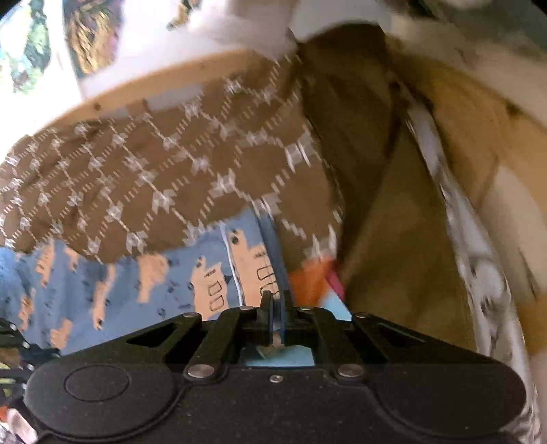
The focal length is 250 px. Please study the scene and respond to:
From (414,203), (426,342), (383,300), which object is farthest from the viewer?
(414,203)

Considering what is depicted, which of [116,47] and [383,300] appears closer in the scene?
[383,300]

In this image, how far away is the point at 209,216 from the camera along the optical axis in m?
0.285

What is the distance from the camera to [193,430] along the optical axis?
1.28 inches

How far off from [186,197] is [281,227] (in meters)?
0.146

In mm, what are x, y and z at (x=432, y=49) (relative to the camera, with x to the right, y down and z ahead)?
(225, -253, 249)

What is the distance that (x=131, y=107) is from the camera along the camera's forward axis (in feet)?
1.561

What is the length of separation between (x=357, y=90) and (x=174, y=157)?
0.284 m

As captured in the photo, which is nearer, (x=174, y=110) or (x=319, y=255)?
(x=319, y=255)

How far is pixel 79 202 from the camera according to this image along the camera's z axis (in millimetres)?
383

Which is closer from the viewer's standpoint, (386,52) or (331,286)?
(331,286)

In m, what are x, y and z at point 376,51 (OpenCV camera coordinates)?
(0.133, -0.227, 0.262)

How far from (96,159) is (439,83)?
627 mm

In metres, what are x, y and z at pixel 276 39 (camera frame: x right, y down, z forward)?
(0.003, -0.196, 0.223)

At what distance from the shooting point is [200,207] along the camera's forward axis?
29.5cm

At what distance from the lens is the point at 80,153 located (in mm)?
438

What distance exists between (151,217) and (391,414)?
0.339 metres

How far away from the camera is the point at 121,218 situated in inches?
12.90

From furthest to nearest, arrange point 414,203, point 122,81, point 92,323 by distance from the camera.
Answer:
point 122,81
point 92,323
point 414,203

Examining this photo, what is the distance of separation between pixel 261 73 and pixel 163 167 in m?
0.209

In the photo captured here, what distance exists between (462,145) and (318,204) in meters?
0.196

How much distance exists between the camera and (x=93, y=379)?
39mm

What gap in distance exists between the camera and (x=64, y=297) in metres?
0.276
